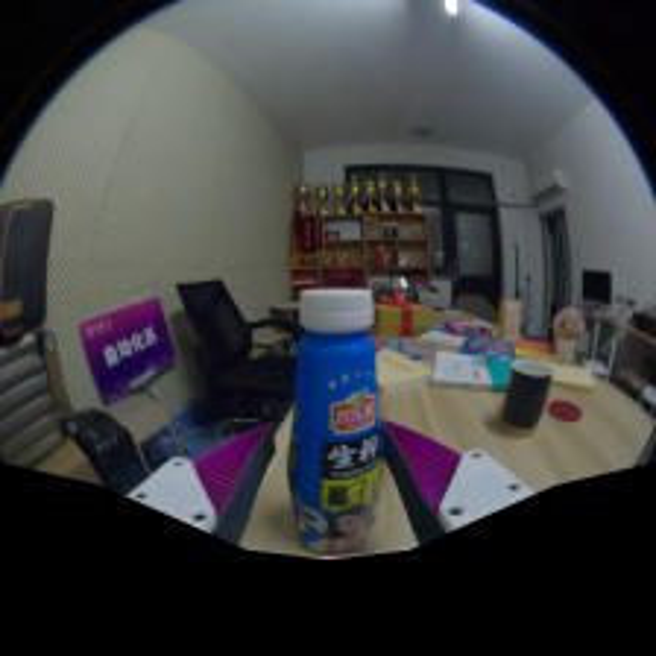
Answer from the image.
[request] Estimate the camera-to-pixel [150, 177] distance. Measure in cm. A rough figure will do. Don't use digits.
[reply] ninety-nine centimetres
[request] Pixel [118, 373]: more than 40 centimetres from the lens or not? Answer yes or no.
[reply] yes
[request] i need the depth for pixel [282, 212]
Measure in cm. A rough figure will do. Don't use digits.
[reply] two hundred eighty-four centimetres
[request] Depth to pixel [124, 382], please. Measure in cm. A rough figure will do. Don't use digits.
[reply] ninety-two centimetres
